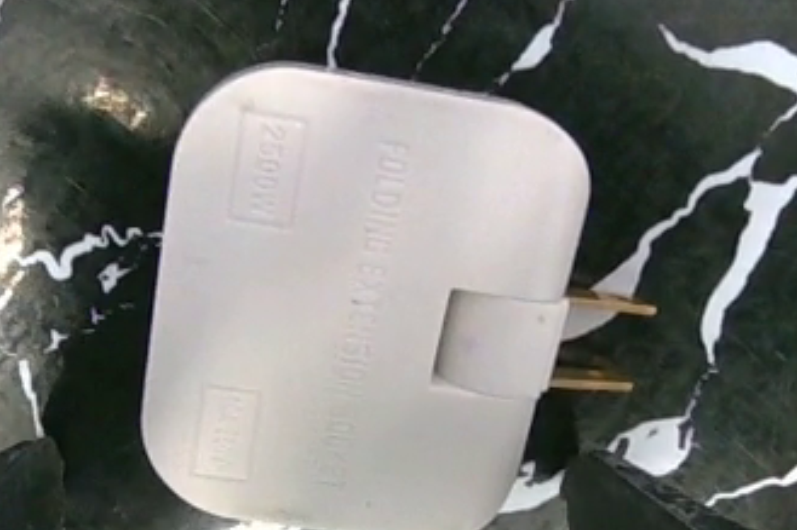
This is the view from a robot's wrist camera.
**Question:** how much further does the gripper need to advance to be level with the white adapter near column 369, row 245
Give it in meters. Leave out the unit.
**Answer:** 0.007

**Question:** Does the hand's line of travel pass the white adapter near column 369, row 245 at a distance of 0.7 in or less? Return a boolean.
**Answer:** False

